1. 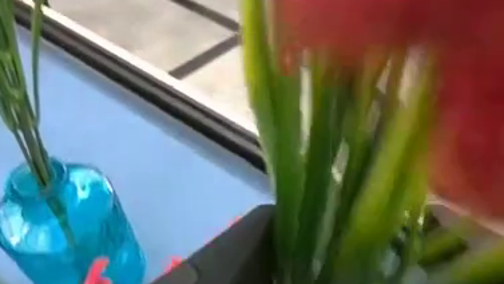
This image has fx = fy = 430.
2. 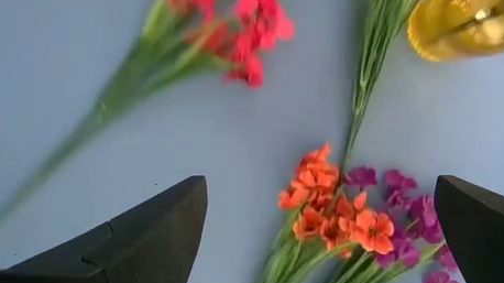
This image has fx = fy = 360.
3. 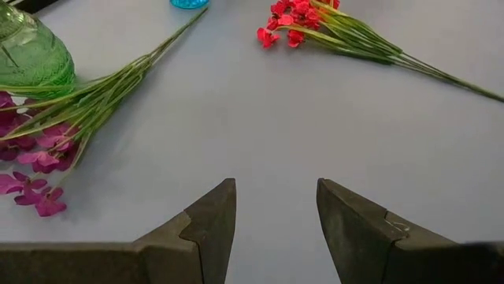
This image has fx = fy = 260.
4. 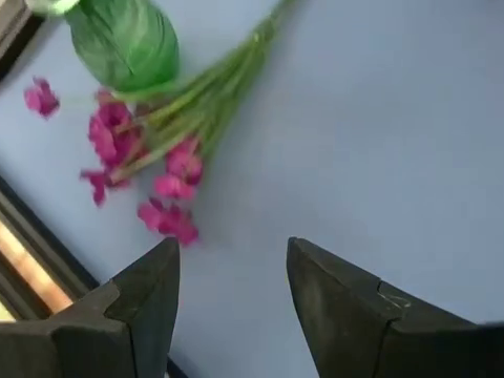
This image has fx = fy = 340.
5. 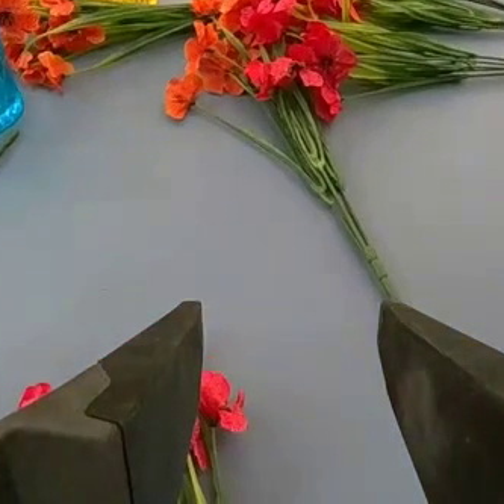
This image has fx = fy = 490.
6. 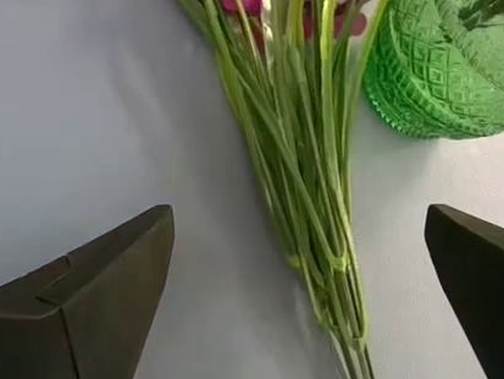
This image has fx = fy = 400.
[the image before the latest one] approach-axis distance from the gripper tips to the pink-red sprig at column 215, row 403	7.0 centimeters
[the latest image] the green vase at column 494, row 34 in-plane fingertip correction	right by 5.8 centimeters; up by 4.8 centimeters
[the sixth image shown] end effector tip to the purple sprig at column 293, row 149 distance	3.0 centimeters
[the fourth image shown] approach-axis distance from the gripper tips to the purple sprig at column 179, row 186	15.2 centimeters
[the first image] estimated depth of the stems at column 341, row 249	8.7 centimeters
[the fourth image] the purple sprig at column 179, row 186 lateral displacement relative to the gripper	left by 3.0 centimeters
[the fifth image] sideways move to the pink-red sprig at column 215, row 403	left by 2.4 centimeters
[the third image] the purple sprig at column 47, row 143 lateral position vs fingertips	left by 20.1 centimeters
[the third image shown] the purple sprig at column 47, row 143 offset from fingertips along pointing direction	12.2 centimeters
